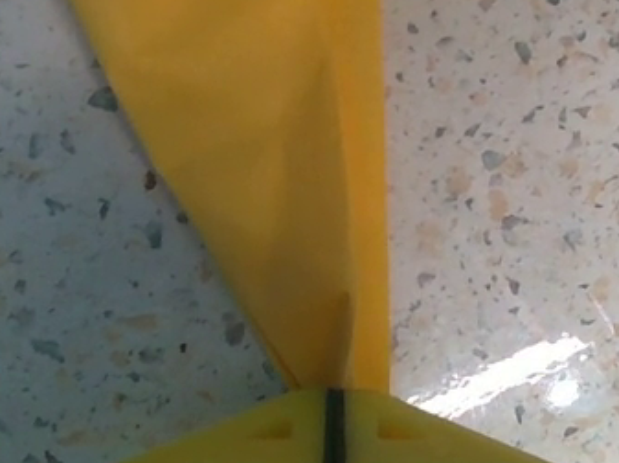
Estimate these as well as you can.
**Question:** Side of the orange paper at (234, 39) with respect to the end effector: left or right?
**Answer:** left

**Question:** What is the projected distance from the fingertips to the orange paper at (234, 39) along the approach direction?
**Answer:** about 2.0 cm

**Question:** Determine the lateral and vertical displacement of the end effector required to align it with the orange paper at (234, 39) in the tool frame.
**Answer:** left by 1.3 cm, then up by 4.6 cm

